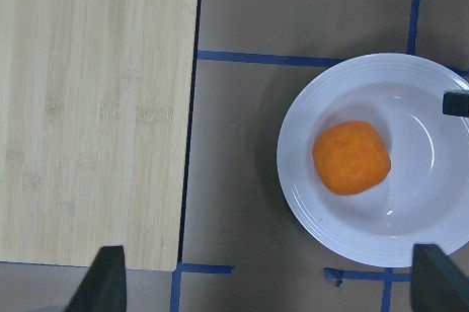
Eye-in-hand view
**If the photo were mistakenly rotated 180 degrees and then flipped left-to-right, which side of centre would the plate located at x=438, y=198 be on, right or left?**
right

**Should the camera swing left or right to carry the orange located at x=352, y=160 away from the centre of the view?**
left

